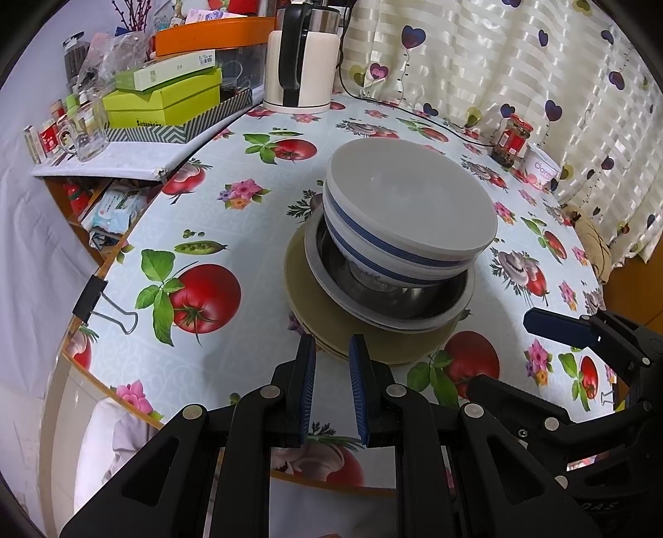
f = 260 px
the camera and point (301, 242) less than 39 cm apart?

yes

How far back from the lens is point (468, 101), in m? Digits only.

0.479

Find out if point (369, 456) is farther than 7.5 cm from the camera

yes

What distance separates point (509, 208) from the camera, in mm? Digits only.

359

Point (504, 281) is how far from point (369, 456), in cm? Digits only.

24.9

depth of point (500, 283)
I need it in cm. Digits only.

25.6

